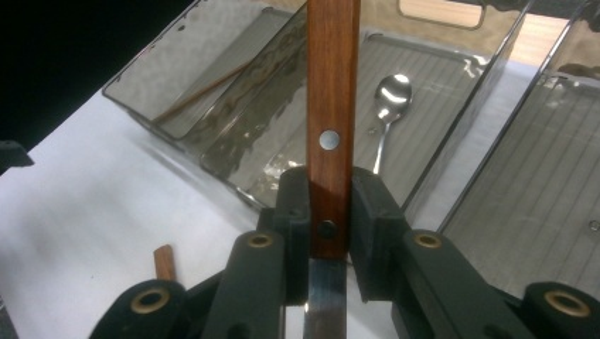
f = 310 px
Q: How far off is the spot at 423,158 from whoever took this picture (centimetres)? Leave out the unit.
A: 27.6
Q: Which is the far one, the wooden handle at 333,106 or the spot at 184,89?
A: spot at 184,89
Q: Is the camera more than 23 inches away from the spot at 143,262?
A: No.
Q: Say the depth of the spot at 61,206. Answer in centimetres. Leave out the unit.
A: 37.2
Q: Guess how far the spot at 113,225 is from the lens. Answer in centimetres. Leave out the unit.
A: 33.7
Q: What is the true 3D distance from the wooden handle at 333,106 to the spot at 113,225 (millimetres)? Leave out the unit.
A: 344
